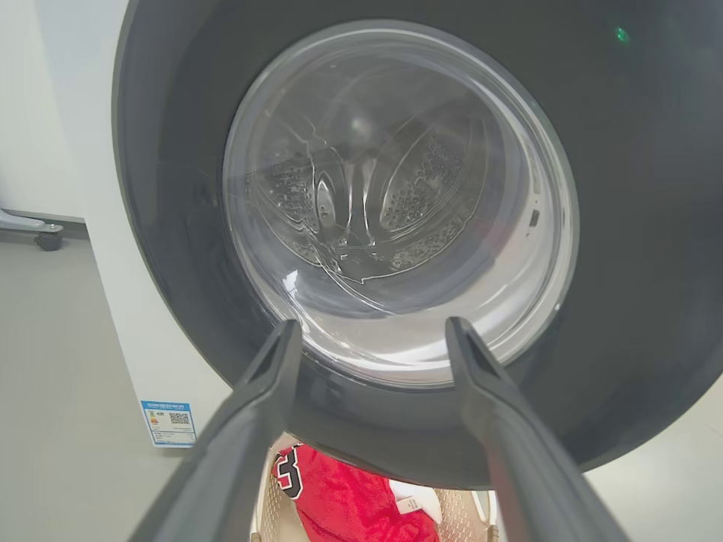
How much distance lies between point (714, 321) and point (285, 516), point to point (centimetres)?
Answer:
around 45.3 centimetres
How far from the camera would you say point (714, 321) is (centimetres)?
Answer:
around 18.6 centimetres
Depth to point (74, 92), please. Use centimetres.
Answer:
around 29.9 centimetres
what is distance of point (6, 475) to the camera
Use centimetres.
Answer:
around 42.8 centimetres
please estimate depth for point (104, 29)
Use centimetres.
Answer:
around 27.8 centimetres
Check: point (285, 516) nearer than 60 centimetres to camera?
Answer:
yes
